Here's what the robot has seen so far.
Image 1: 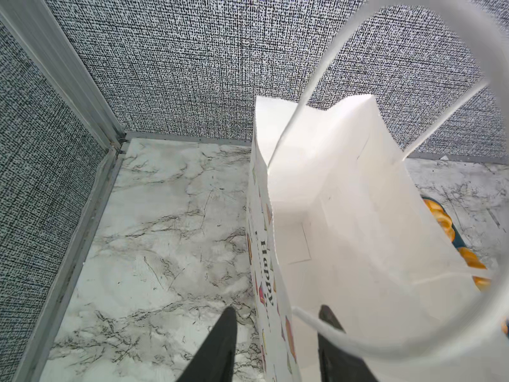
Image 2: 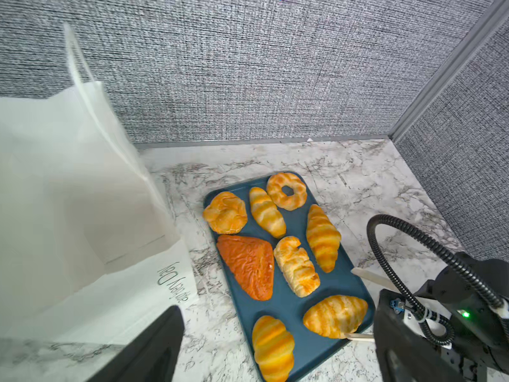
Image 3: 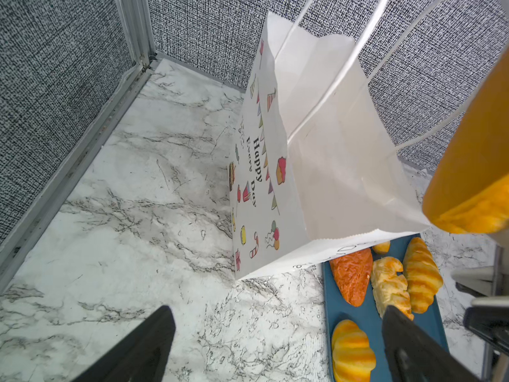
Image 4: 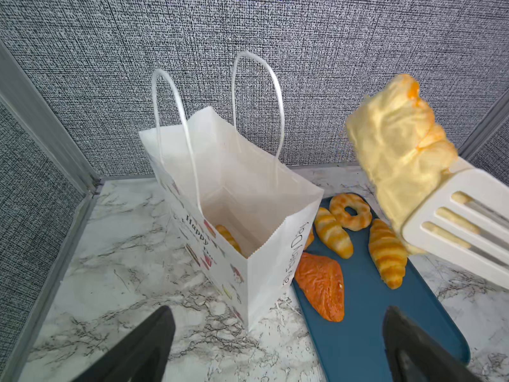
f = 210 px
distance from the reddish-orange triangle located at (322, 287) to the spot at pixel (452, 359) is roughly 34.6 centimetres
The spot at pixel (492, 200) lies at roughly 10.3 centimetres from the camera.
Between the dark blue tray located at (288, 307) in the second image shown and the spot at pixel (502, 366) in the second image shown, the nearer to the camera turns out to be the spot at pixel (502, 366) in the second image shown.
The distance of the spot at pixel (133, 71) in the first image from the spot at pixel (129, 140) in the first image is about 14.5 centimetres.
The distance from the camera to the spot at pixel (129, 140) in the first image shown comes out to 50.6 centimetres.
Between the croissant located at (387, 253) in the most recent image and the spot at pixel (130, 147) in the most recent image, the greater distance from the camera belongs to the spot at pixel (130, 147) in the most recent image.
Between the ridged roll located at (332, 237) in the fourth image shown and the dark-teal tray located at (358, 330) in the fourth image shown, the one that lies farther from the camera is the ridged roll.
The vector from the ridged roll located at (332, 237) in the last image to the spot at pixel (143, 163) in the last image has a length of 53.3 centimetres.
